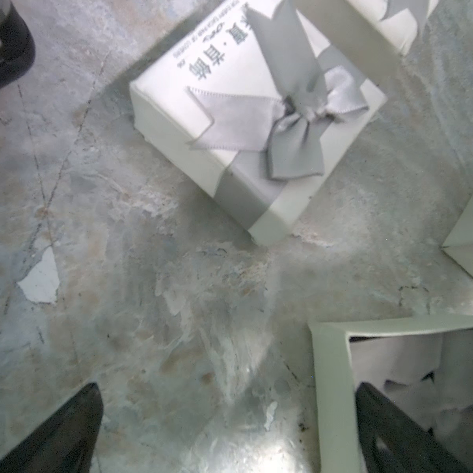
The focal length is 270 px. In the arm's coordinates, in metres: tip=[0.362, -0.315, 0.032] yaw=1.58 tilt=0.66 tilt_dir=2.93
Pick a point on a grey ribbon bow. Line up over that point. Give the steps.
Grey ribbon bow: at (254, 123)
Where the gripper would land: (219, 372)
Offset right in the picture ≈ 0.007 m
Offset up in the picture ≈ 0.087 m
Picture right, in the arm's axes = (cos(yaw), sin(yaw)) = (cos(1.58), sin(1.58)) = (-0.009, 1.000)
Picture up, in the arm's axes = (-sin(yaw), cos(yaw)) = (-1.000, -0.009)
Move = offset right × picture right + offset up × picture up = 0.007 × (-0.009, 1.000) + 0.087 × (-1.000, -0.009) = (-0.087, 0.006) m
Target = tip + move = (0.362, -0.315) + (-0.087, 0.006) = (0.275, -0.309) m
Distance to move = √((-0.087)² + 0.006²) = 0.087 m
Lined up to begin with (within 0.02 m)? 0.087 ≥ 0.02, so no
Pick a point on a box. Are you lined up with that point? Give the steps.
Box: at (218, 63)
Where the gripper would land: (219, 372)
Offset right in the picture ≈ -0.007 m
Offset up in the picture ≈ 0.108 m
Picture right, in the arm's axes = (cos(yaw), sin(yaw)) = (cos(1.58), sin(1.58)) = (-0.009, 1.000)
Picture up, in the arm's axes = (-sin(yaw), cos(yaw)) = (-1.000, -0.009)
Move = offset right × picture right + offset up × picture up = -0.007 × (-0.009, 1.000) + 0.108 × (-1.000, -0.009) = (-0.108, -0.008) m
Target = tip + move = (0.362, -0.315) + (-0.108, -0.008) = (0.254, -0.323) m
Distance to move = √((-0.108)² + (-0.008)²) = 0.108 m
Lined up (within 0.02 m)? 0.108 ≥ 0.02, so no
